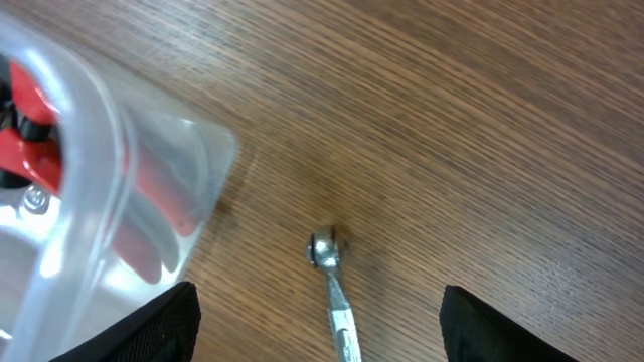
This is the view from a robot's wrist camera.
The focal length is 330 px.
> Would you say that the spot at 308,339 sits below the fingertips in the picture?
yes
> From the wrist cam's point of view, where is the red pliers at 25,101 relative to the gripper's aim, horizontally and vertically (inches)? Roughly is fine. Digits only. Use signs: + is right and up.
-5, +2
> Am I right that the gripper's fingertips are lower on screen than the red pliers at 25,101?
yes
